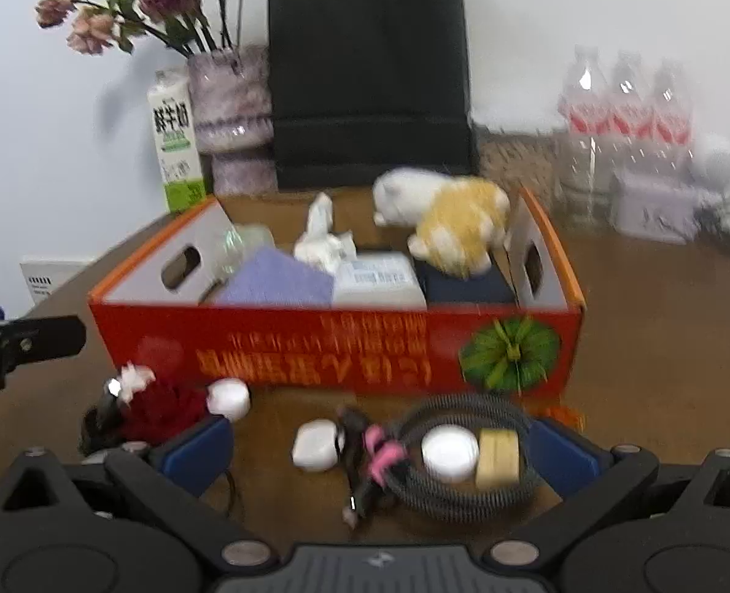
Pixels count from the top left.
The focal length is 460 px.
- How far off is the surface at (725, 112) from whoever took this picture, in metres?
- Looks like 0.471 metres.
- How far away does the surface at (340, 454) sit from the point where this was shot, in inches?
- About 9.3 inches.
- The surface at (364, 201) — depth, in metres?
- Looks like 0.459 metres.
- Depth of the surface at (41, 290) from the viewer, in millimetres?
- Its depth is about 1104 millimetres.
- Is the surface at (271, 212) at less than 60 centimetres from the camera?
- Yes
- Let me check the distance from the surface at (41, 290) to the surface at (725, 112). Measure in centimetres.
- About 162.6 centimetres.
